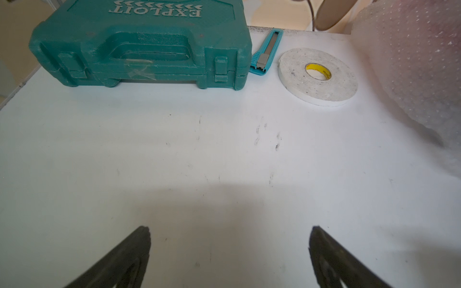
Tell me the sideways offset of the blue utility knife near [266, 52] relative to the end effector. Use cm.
From here, 6.2 centimeters to the right.
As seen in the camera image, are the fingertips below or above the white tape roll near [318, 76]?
In the camera image, the fingertips are below the white tape roll near [318, 76].
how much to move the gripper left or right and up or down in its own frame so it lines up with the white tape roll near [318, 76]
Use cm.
You'd move 14.5 centimeters to the right and 6.0 centimeters up.
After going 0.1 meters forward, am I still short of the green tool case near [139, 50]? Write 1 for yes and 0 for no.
1
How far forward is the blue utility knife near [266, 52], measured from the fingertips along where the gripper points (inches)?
9.5 inches more.
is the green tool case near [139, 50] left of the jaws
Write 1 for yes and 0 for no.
1
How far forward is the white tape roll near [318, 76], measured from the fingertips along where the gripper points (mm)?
Around 220 millimeters forward.
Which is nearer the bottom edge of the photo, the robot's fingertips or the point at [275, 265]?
The point at [275, 265] is closer to the bottom edge than the robot's fingertips.
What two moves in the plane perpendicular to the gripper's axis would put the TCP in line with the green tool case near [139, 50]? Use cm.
Aligning the claw with the green tool case near [139, 50] in the gripper frame takes 11.8 centimeters to the left and 9.4 centimeters up.
